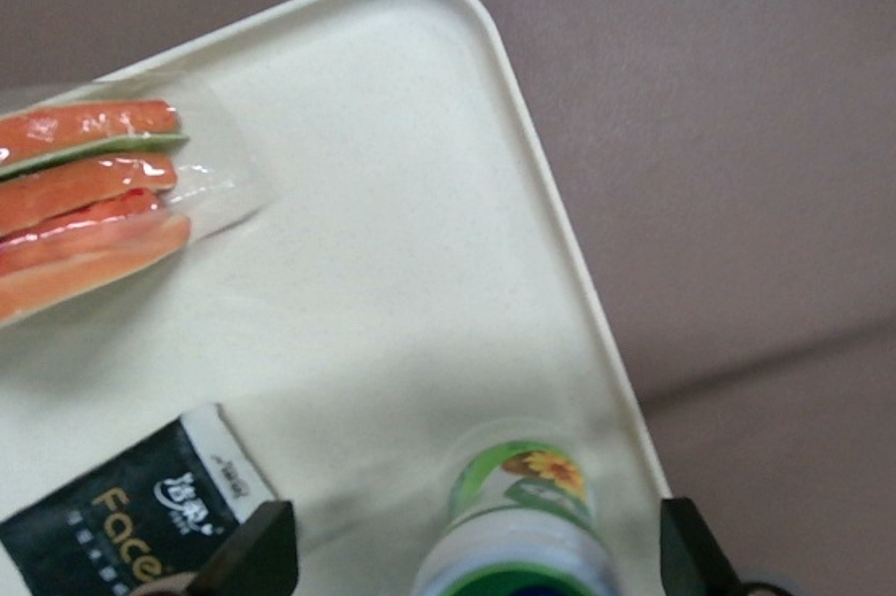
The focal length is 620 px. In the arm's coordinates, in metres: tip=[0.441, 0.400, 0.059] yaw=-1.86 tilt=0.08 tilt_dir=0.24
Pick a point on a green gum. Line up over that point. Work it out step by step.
Green gum: pixel (524, 583)
Going straight down, the gripper lands at: (483, 505)
Error right in the image ~ 0.010 m
Error up in the image ~ -0.010 m
Image right, in the arm's axes = (cos(yaw), sin(yaw)) = (cos(-1.86), sin(-1.86)) = (-0.285, -0.958)
Image up, in the arm's axes = (-sin(yaw), cos(yaw)) = (0.958, -0.285)
Move = error right * image right + error up * image up = 0.010 * (-0.285, -0.958) + (-0.010) * (0.958, -0.285) = (-0.012, -0.007) m
New position = tip + move = (0.441, 0.400) + (-0.012, -0.007) = (0.429, 0.393) m
Distance to move = sqrt((-0.012)**2 + (-0.007)**2) = 0.014 m
Already lined up (within 0.02 m)? 0.014 < 0.02, so yes
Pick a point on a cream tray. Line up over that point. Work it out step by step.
Cream tray: pixel (403, 226)
Going straight down, the gripper lands at: (483, 505)
Error right in the image ~ -0.033 m
Error up in the image ~ 0.074 m
Image right, in the arm's axes = (cos(yaw), sin(yaw)) = (cos(-1.86), sin(-1.86)) = (-0.285, -0.958)
Image up, in the arm's axes = (-sin(yaw), cos(yaw)) = (0.958, -0.285)
Move = error right * image right + error up * image up = -0.033 * (-0.285, -0.958) + 0.074 * (0.958, -0.285) = (0.080, 0.011) m
New position = tip + move = (0.441, 0.400) + (0.080, 0.011) = (0.521, 0.411) m
Distance to move = sqrt(0.080**2 + 0.011**2) = 0.081 m
Already lined up (within 0.02 m)? 0.081 >= 0.02, so no
